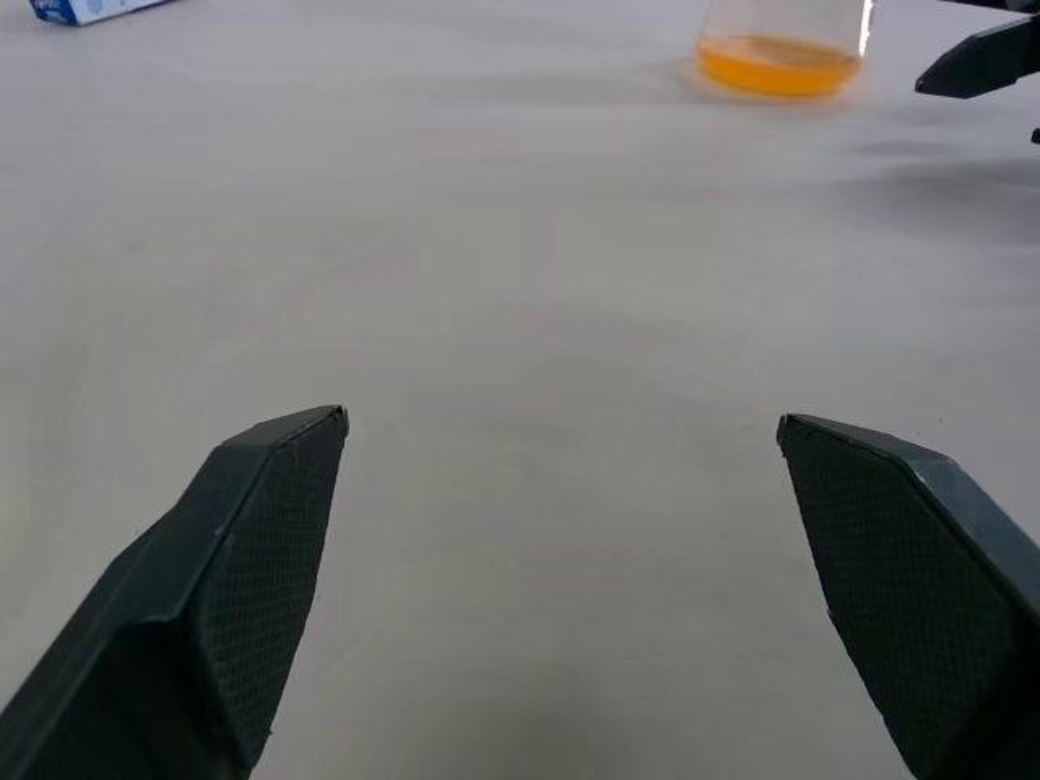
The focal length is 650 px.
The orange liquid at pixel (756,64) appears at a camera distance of 365 mm.
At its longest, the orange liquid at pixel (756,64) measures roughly 89 mm.
